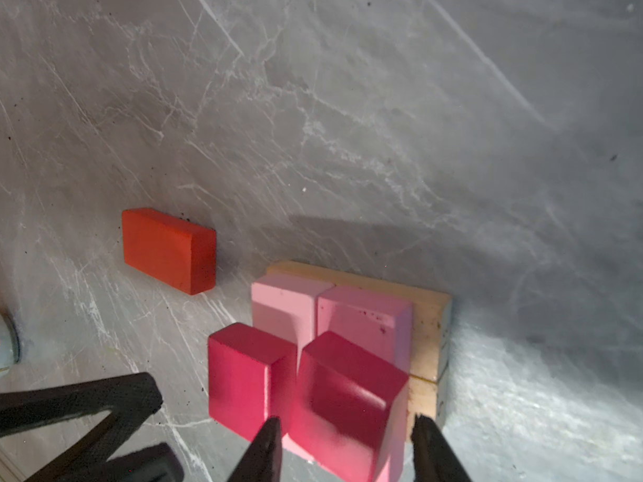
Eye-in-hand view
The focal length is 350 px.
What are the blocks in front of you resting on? A grey marbled surface
What is the true 3D distance from the spot at (287,19) to the spot at (416,347)? [inches] No need to be exact. Return JSON. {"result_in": 5}
How much distance separates the camera from the spot at (425,373)? [inches] No need to be exact. Return JSON. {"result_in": 5}
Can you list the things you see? Coloured blocks, black gripper parts, grey marbled surface
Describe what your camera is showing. Black gripper parts reach in over a cluster of pink, deep pinkish-red and natural wood-coloured blocks on a grey marbled surface, with a separate orange-red block off to the left.
closest to cam between the point at (350,397) and the spot at (287,19)? Return JSON. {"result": "point at (350,397)"}
What is the depth value of the spot at (536,64)? [inches] No need to be exact. Return JSON. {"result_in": 4}
